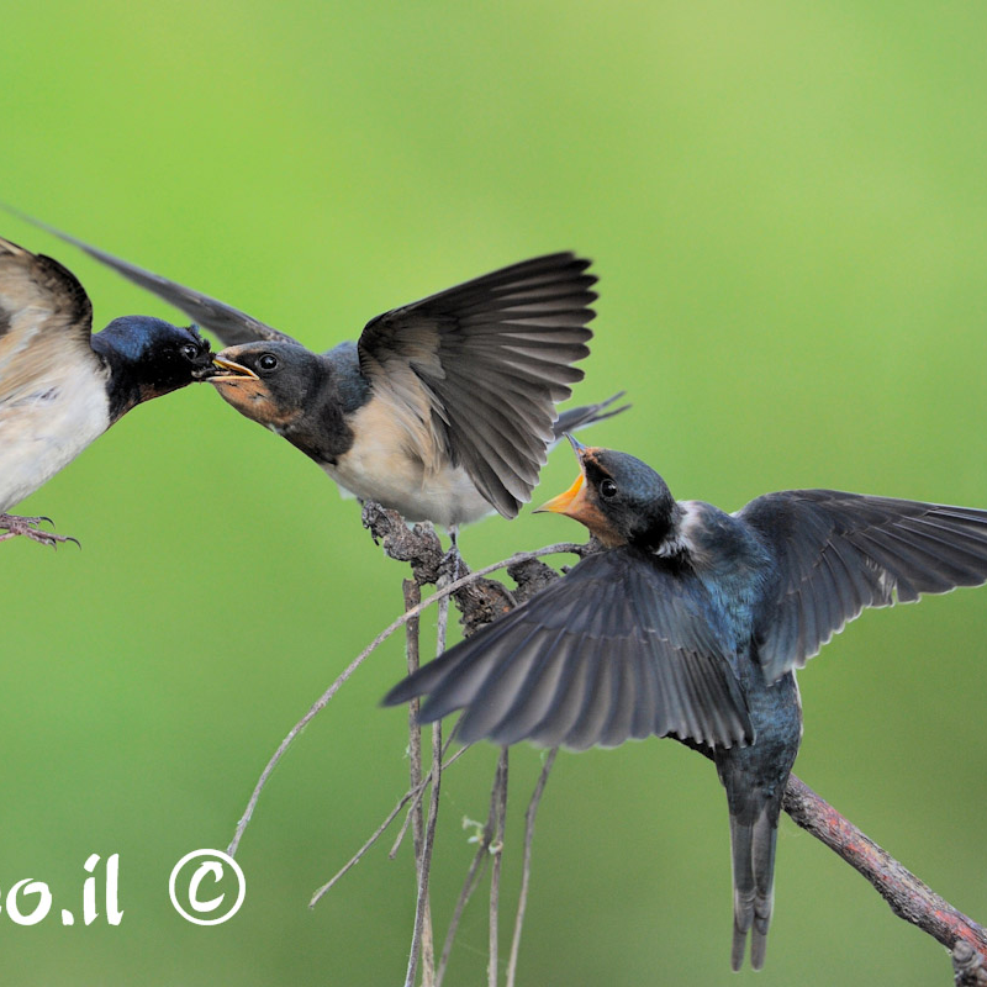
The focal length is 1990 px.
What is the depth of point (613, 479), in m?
0.476
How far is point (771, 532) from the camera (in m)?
0.528
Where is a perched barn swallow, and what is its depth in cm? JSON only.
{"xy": [416, 385], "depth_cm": 57.8}
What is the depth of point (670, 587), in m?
0.496
